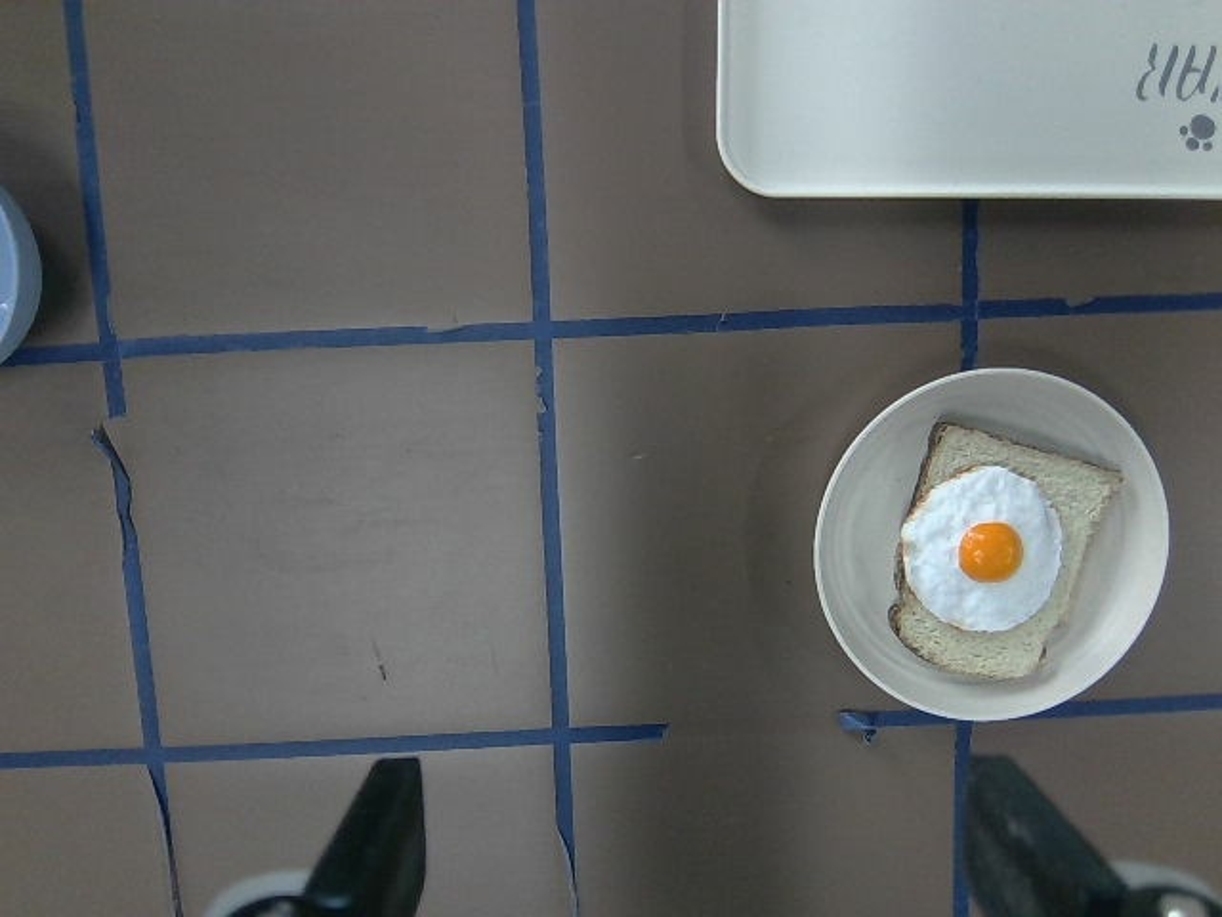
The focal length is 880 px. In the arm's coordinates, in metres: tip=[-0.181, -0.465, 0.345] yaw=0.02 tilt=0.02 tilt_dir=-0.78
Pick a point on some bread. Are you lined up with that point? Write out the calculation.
Bread: at (1079, 488)
Where the gripper would land: (628, 487)
Offset right in the image ≈ 0.251 m
Offset up in the image ≈ -0.001 m
Image right, in the arm's axes = (cos(yaw), sin(yaw)) = (cos(0.02), sin(0.02)) = (1.000, 0.020)
Image up, in the arm's axes = (-sin(yaw), cos(yaw)) = (-0.020, 1.000)
Move = offset right × image right + offset up × image up = 0.251 × (1.000, 0.020) + (-0.001) × (-0.020, 1.000) = (0.251, 0.004) m
Goal = tip + move = (-0.181, -0.465) + (0.251, 0.004) = (0.070, -0.461) m
Length of the move = √(0.251² + 0.004²) = 0.251 m
Lined up (within 0.02 m)? 0.251 ≥ 0.02, so no
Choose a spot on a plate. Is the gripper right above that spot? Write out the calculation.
Plate: at (1037, 409)
Where the gripper would land: (628, 487)
Offset right in the image ≈ 0.229 m
Offset up in the image ≈ 0.042 m
Image right, in the arm's axes = (cos(yaw), sin(yaw)) = (cos(0.02), sin(0.02)) = (1.000, 0.020)
Image up, in the arm's axes = (-sin(yaw), cos(yaw)) = (-0.020, 1.000)
Move = offset right × image right + offset up × image up = 0.229 × (1.000, 0.020) + 0.042 × (-0.020, 1.000) = (0.228, 0.047) m
Goal = tip + move = (-0.181, -0.465) + (0.228, 0.047) = (0.047, -0.418) m
Length of the move = √(0.228² + 0.047²) = 0.233 m
Lined up (within 0.02 m)? 0.233 ≥ 0.02, so no
